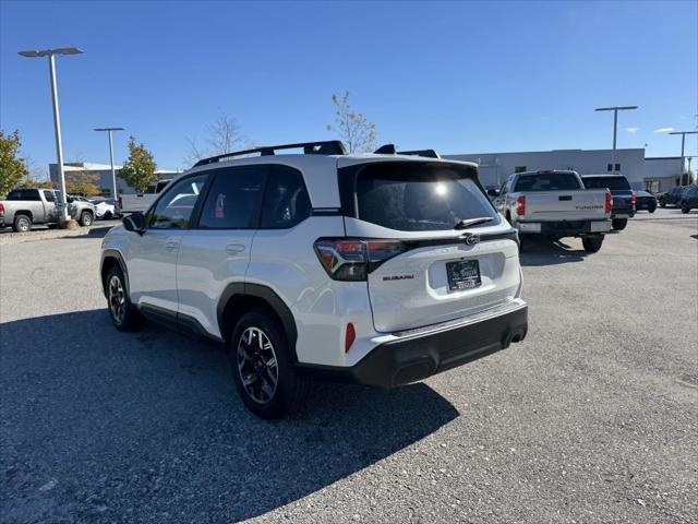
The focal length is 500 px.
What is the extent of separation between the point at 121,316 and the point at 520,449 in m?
4.52

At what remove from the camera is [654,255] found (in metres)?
11.1

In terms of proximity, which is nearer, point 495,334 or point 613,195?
point 495,334

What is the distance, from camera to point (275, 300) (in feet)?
10.6

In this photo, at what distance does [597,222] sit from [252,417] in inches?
368

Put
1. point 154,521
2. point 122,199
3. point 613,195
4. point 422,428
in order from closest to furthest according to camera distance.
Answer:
point 154,521 → point 422,428 → point 613,195 → point 122,199

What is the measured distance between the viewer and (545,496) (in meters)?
2.66

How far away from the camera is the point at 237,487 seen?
277 centimetres

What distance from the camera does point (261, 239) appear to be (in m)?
3.38

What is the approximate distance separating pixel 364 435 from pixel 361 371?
0.69 m

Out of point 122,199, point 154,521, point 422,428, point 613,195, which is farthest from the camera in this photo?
point 122,199

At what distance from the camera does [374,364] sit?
2.87 metres

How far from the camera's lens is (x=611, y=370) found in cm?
441

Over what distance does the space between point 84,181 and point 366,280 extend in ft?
214

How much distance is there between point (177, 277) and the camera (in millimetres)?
4379

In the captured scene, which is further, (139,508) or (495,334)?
(495,334)

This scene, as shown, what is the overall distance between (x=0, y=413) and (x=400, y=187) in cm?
334

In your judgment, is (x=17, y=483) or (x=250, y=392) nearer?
(x=17, y=483)

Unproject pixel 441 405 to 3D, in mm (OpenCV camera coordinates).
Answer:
(694, 1080, 3768)

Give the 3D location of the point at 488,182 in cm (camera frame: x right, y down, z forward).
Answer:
(1436, -817, 5166)

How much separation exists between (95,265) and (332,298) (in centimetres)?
966

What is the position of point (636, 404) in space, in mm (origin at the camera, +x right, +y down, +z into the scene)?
(2151, 1065, 3742)

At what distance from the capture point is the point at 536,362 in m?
4.62
